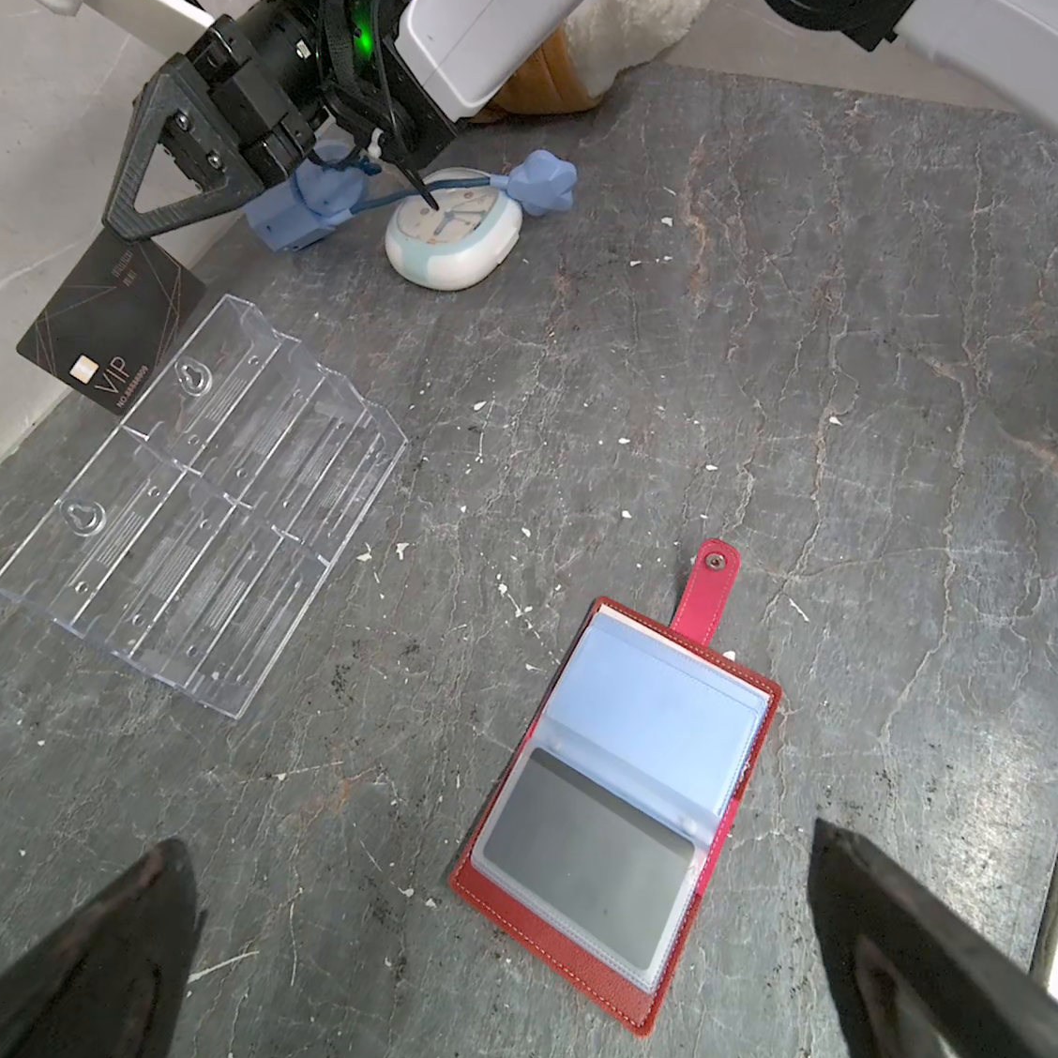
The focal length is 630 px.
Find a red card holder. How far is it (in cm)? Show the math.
Pixel: (732, 671)
Edges: (526, 728), (736, 811)
Apparent span = sqrt((736 - 526)**2 + (811 - 728)**2) = 226 px
Physical span ~ 10.6 cm
Distance from the camera = focal length * physical span / apparent span = 630 * 10.6 / 226 = 29.5 cm
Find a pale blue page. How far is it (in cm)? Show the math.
Pixel: (657, 703)
Edges: (568, 663), (744, 760)
Apparent span = sqrt((744 - 568)**2 + (760 - 663)**2) = 201 px
Physical span ~ 9.6 cm
Distance from the camera = focal length * physical span / apparent span = 630 * 9.6 / 201 = 30.1 cm
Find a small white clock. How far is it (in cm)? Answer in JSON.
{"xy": [452, 233], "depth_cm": 48.6}
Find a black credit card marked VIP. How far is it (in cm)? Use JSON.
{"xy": [113, 324], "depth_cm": 32.9}
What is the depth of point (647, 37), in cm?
45.8
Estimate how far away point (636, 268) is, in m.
0.473
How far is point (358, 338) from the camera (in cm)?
49.6
